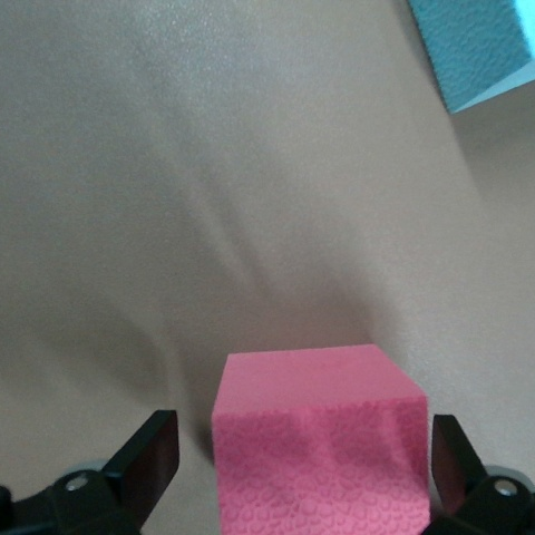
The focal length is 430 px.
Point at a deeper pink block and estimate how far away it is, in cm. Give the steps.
Position in the image: (321, 429)
Edges: (214, 441), (427, 439)
Apparent size = √((427 − 214)² + (441 − 439)²) = 213 px
Physical size ≈ 5.9 cm
Distance from the camera = focal length × physical size / apparent size = 430 × 5.9 / 213 = 11.9 cm
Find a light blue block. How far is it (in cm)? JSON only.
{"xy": [489, 47], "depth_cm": 13.4}
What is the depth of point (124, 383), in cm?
16.7
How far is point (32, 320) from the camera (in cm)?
16.0
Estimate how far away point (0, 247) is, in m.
0.156
